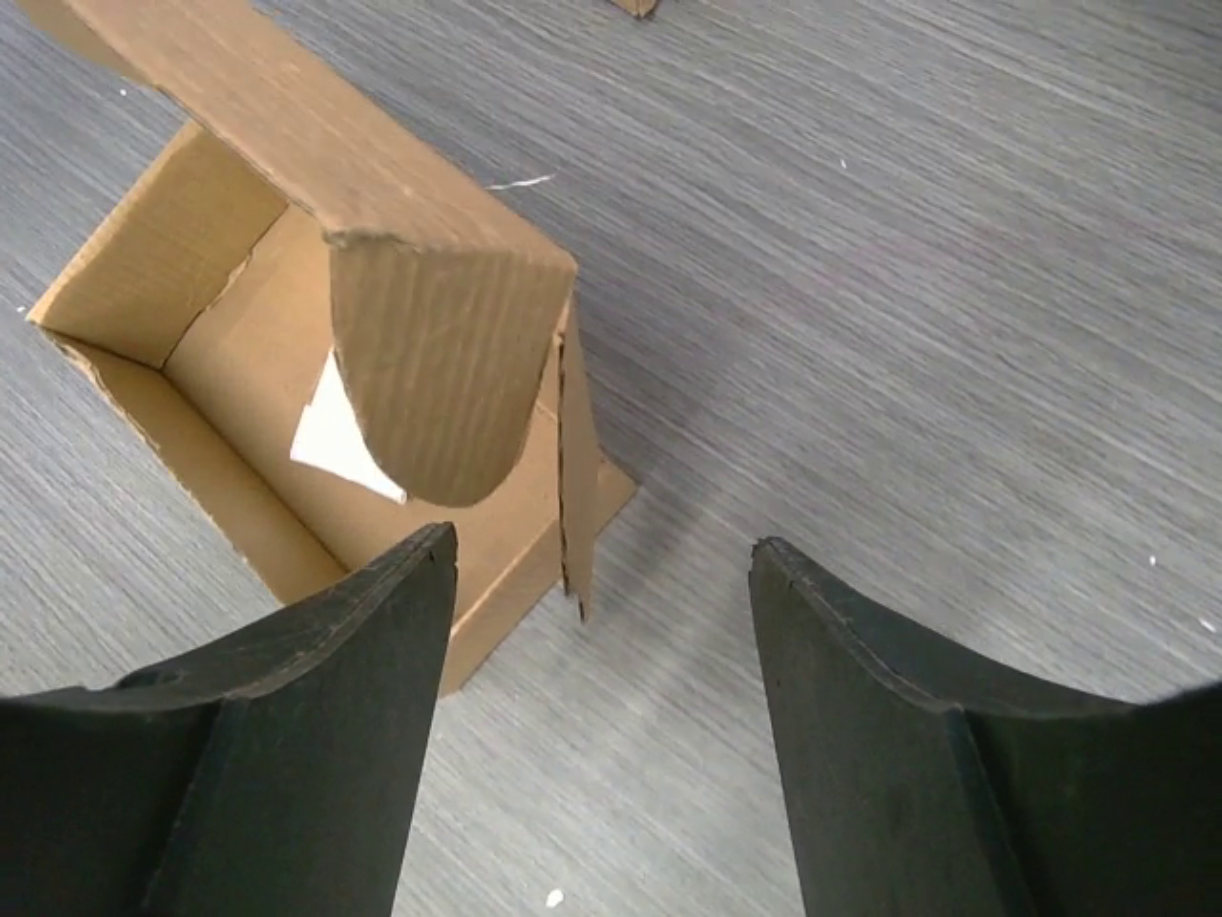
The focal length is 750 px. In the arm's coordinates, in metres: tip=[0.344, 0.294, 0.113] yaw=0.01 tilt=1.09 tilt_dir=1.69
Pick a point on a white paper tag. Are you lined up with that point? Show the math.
White paper tag: pixel (329, 444)
Where the gripper would land if it went straight down: (664, 573)
Gap right in the image ≈ -0.121 m
Gap up in the image ≈ 0.046 m
Image right, in the arm's axes = (cos(yaw), sin(yaw)) = (cos(0.01), sin(0.01)) = (1.000, 0.010)
Image up, in the arm's axes = (-sin(yaw), cos(yaw)) = (-0.010, 1.000)
Move = gap right × image right + gap up × image up = -0.121 × (1.000, 0.010) + 0.046 × (-0.010, 1.000) = (-0.121, 0.045) m
Goal = tip + move = (0.344, 0.294) + (-0.121, 0.045) = (0.223, 0.339) m
Length of the move = √((-0.121)² + 0.045²) = 0.129 m
Lined up (within 0.02 m)? 0.129 ≥ 0.02, so no
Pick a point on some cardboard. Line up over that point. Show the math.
Cardboard: pixel (294, 237)
Where the gripper would land if it went straight down: (664, 573)
Gap right in the image ≈ -0.141 m
Gap up in the image ≈ 0.126 m
Image right, in the arm's axes = (cos(yaw), sin(yaw)) = (cos(0.01), sin(0.01)) = (1.000, 0.010)
Image up, in the arm's axes = (-sin(yaw), cos(yaw)) = (-0.010, 1.000)
Move = gap right × image right + gap up × image up = -0.141 × (1.000, 0.010) + 0.126 × (-0.010, 1.000) = (-0.142, 0.125) m
Goal = tip + move = (0.344, 0.294) + (-0.142, 0.125) = (0.202, 0.419) m
Length of the move = √((-0.142)² + 0.125²) = 0.189 m
Lined up before the move (within 0.02 m)? 0.189 ≥ 0.02, so no
